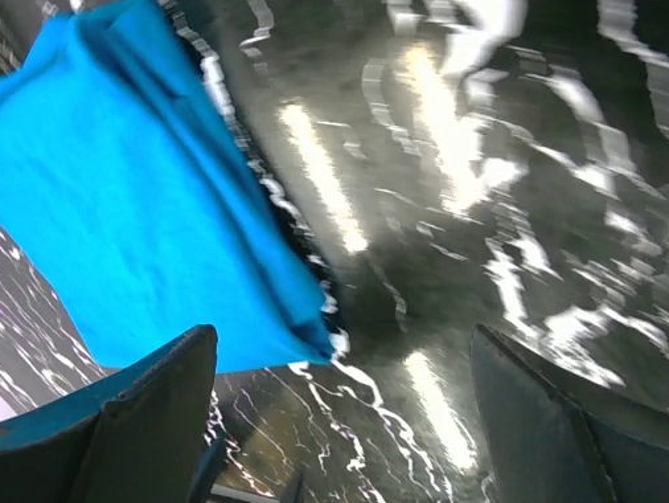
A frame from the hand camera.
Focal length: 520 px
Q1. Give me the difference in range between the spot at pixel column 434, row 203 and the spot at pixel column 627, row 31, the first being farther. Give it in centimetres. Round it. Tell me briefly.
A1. Something like 7 cm.

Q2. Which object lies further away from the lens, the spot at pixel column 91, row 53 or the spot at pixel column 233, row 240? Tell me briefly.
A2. I think the spot at pixel column 233, row 240.

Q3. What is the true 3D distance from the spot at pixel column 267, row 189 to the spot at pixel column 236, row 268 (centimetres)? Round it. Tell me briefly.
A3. 4 cm or so.

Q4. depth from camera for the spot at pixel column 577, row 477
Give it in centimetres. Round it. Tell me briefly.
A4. Approximately 8 cm.

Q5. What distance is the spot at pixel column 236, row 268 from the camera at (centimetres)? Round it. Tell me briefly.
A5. About 27 cm from the camera.

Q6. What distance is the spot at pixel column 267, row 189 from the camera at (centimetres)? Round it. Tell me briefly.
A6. I'd say 27 cm.

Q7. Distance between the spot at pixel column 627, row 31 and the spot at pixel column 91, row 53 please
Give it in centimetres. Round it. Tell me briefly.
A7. About 20 cm, straight-line.

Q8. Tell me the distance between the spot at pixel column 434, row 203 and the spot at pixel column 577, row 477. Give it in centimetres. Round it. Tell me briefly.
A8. It comes to 16 cm.

